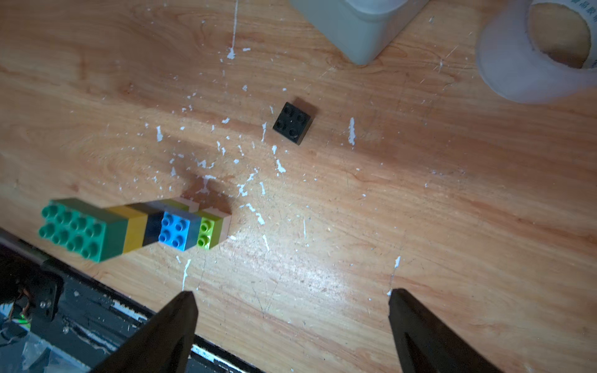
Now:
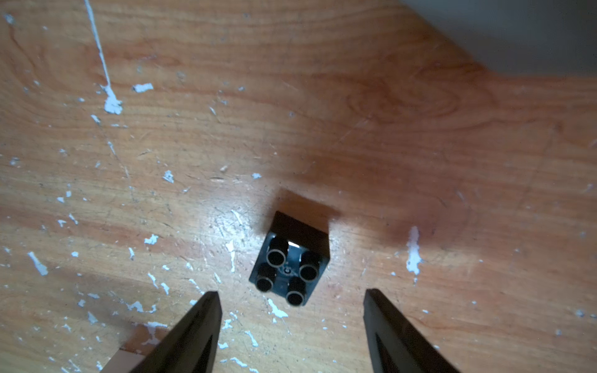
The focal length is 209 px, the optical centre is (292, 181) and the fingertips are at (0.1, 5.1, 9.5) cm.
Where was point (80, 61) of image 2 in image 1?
[224, 38]
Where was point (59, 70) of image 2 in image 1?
[214, 40]
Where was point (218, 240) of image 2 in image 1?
[259, 122]
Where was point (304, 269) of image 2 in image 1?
[291, 130]
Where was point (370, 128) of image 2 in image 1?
[334, 71]
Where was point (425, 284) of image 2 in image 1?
[357, 151]
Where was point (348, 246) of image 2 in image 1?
[321, 127]
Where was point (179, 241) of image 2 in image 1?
[239, 122]
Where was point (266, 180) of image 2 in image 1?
[288, 91]
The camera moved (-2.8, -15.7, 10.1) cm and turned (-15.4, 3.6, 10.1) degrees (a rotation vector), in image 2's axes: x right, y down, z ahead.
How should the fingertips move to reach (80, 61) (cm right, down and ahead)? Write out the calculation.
Match in image 1: (224, 38)
Lens distortion: small, but non-square pixels can throw off triangulation
Depth ≈ 10.5 cm
Right of the camera ≈ -10.7 cm
Down from the camera ≈ -5.6 cm
Offset = (right, down, depth) - fingertips = (-10.7, -5.6, 10.5) - (0.1, 5.1, 9.5) = (-10.8, -10.7, 1.0) cm
Would the fingertips close on that exact spot? no
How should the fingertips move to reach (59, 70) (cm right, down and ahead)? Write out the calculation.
Match in image 1: (214, 40)
Lens distortion: small, but non-square pixels can throw off triangulation
Depth ≈ 10.8 cm
Right of the camera ≈ -12.1 cm
Down from the camera ≈ -5.4 cm
Offset = (right, down, depth) - fingertips = (-12.1, -5.4, 10.8) - (0.1, 5.1, 9.5) = (-12.2, -10.5, 1.3) cm
Would the fingertips close on that exact spot? no
